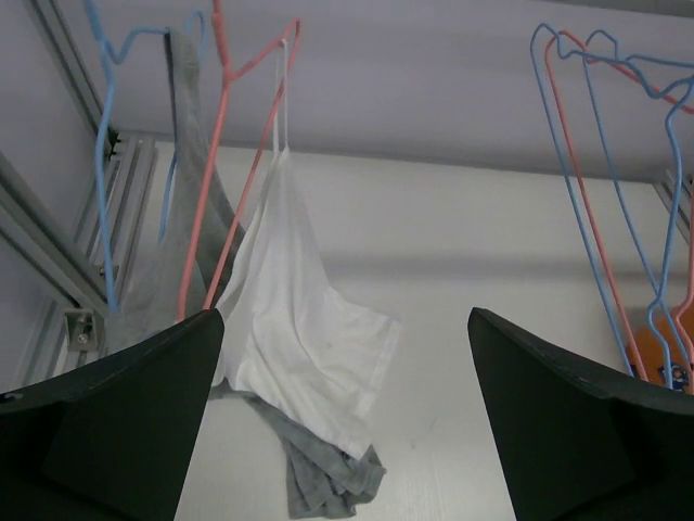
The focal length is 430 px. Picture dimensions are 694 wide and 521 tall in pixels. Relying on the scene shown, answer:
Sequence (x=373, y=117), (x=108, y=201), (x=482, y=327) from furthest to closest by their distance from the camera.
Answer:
(x=373, y=117)
(x=108, y=201)
(x=482, y=327)

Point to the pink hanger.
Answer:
(213,148)

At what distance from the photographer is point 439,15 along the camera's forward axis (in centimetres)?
58.7

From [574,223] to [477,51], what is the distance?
1.194 ft

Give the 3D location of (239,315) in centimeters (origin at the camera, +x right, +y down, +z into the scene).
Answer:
(-13.0, 5.7, 50.1)

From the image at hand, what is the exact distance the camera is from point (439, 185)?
785mm

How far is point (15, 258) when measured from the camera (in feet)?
1.315

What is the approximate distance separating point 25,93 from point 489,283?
704mm

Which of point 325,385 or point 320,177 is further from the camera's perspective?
point 320,177

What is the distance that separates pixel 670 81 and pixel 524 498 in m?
0.851

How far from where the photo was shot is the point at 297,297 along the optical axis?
1.828 ft

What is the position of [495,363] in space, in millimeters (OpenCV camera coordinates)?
(43, 28, 125)

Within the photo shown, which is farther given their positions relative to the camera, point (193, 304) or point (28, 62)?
point (28, 62)

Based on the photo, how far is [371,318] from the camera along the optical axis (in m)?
0.635

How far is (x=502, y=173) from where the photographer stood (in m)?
0.824

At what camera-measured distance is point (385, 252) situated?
697mm

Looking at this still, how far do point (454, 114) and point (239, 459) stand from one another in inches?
24.94

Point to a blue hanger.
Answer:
(101, 163)

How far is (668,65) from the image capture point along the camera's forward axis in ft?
2.191
